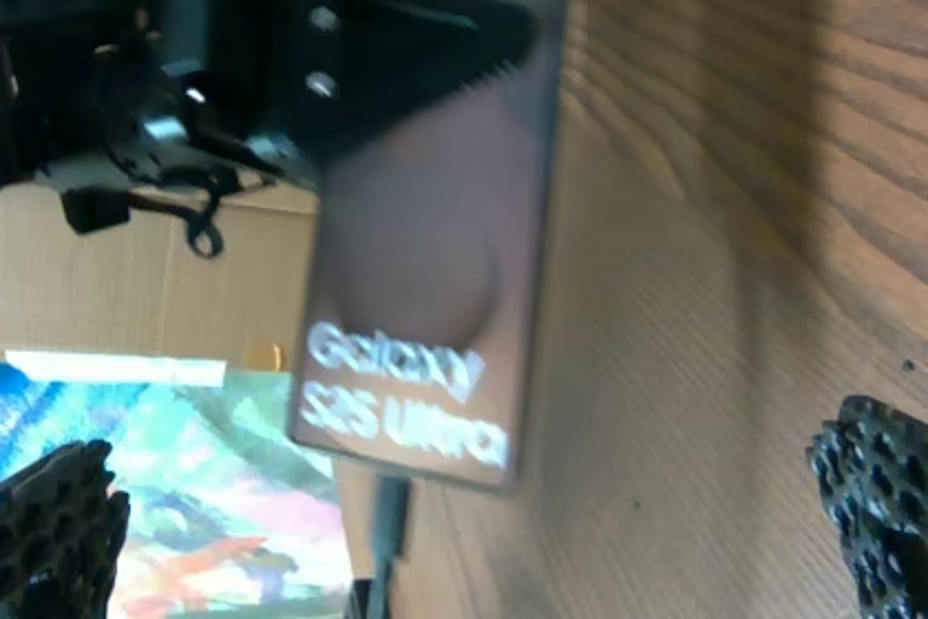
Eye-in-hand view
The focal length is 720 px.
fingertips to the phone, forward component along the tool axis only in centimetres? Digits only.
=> 12.4
